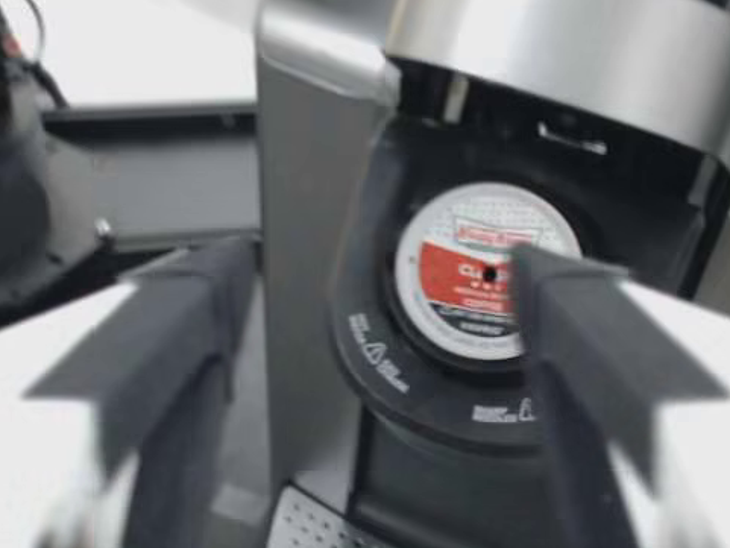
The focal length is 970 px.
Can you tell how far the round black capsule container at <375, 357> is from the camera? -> 26.9 centimetres
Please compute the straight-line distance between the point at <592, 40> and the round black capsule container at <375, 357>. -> 10.3 centimetres
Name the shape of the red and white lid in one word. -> Circle
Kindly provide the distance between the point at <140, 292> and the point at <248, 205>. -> 62.2 centimetres
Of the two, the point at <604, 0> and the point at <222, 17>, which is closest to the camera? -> The point at <604, 0>
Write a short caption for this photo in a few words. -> Coffee pod in an open coffee maker
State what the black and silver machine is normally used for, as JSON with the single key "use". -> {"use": "brewing coffee from single-serve pods"}
